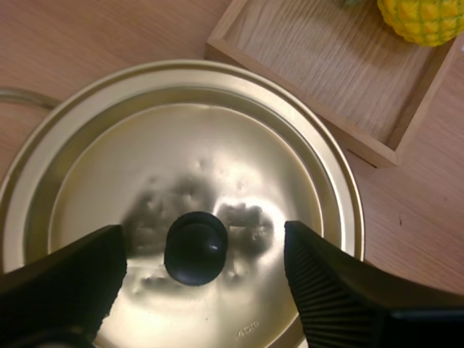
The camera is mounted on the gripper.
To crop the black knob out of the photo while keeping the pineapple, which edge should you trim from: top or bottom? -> Bottom.
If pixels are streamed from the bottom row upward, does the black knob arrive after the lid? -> No.
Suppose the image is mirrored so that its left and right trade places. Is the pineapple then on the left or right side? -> Left.
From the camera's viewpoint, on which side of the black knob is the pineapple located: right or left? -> Right.
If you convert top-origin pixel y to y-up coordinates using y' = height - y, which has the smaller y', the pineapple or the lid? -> The lid.
